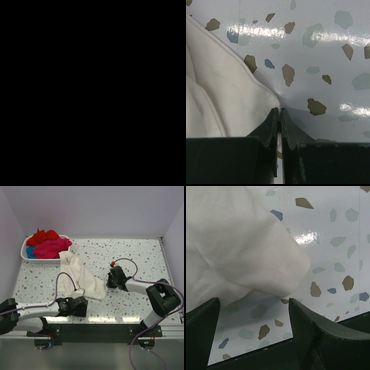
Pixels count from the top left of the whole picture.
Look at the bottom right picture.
| left/right shift for the dark rail at column 263, row 358 | 10 mm right |
